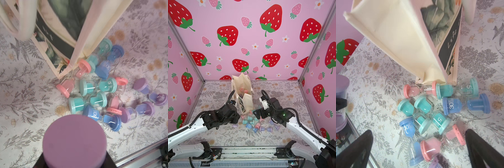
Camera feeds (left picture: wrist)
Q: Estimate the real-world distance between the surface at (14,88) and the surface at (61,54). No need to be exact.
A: 15 cm
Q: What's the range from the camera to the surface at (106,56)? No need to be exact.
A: 31 cm
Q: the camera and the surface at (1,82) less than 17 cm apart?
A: No
